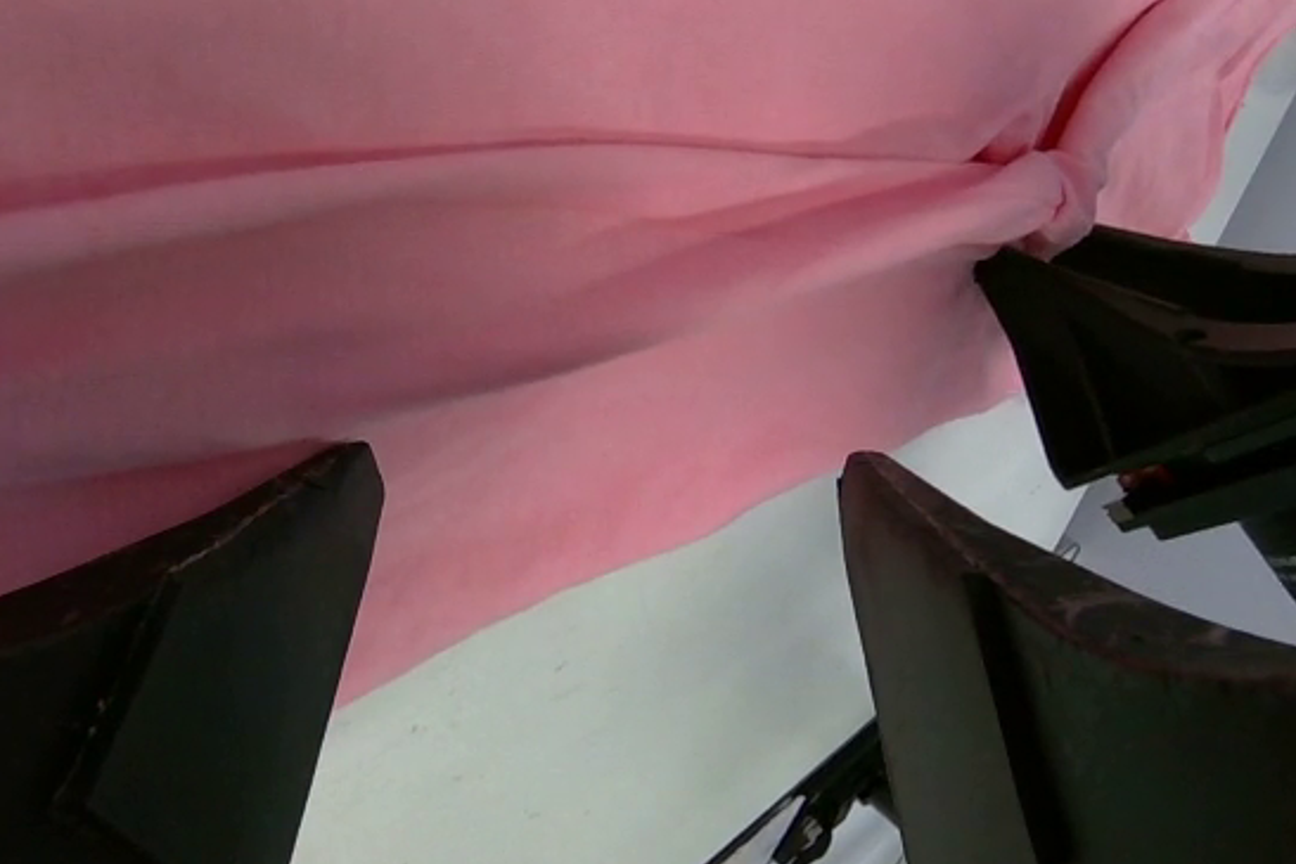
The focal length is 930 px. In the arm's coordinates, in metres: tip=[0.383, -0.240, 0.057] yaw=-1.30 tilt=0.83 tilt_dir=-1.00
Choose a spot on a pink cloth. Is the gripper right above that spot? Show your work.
Pink cloth: at (557, 143)
Spot straight below the gripper: (495, 390)
Error right in the picture ≈ 0.018 m
Error up in the picture ≈ 0.041 m
Picture right, in the arm's axes = (cos(yaw), sin(yaw)) = (cos(-1.30), sin(-1.30)) = (0.267, -0.964)
Picture up, in the arm's axes = (-sin(yaw), cos(yaw)) = (0.964, 0.267)
Move = error right * picture right + error up * picture up = 0.018 * (0.267, -0.964) + 0.041 * (0.964, 0.267) = (0.044, -0.006) m
Target = tip + move = (0.383, -0.240) + (0.044, -0.006) = (0.427, -0.246) m
Length of the move = sqrt(0.044^2 + (-0.006)^2) = 0.044 m
Lined up (within 0.02 m)? 0.044 >= 0.02, so no
